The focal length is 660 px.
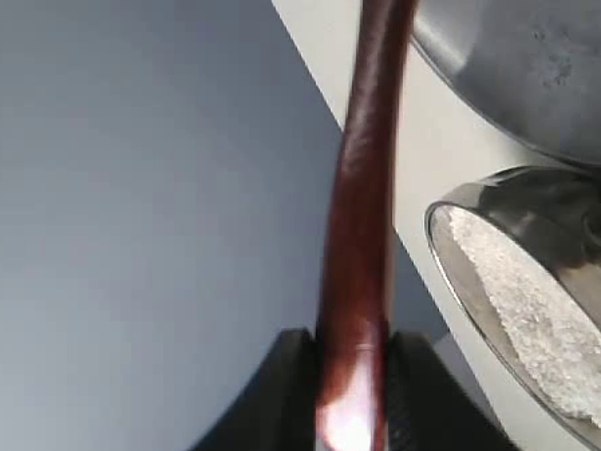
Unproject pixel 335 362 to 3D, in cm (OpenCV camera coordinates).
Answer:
(0.6, 2.4, 11.7)

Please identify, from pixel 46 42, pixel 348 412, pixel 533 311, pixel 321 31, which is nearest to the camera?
pixel 348 412

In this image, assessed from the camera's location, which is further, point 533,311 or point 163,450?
point 163,450

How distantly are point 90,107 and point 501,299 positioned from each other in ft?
1.970

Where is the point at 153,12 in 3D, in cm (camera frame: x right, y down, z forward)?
(-17.1, -24.8, 77.8)

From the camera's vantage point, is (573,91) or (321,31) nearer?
(573,91)

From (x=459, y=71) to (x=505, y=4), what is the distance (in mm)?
45

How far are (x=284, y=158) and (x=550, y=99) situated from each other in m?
0.655

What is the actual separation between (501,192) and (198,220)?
0.673 metres

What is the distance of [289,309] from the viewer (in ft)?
3.266

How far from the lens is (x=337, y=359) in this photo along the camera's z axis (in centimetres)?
11.6

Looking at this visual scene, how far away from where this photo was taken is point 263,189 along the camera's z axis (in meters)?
0.912

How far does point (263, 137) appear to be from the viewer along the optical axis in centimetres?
88.5

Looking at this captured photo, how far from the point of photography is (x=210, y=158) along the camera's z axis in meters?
0.869

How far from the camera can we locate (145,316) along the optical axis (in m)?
0.909

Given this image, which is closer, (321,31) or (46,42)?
(321,31)

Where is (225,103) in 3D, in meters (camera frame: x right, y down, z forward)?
(-0.096, -0.157, 0.851)

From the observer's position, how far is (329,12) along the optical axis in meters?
0.448

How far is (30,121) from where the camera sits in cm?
76.8

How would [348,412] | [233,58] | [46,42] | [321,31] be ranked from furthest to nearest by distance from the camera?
[233,58], [46,42], [321,31], [348,412]

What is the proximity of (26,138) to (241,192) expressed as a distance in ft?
0.882

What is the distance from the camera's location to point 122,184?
0.833 meters

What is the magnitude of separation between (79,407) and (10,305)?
0.583ft
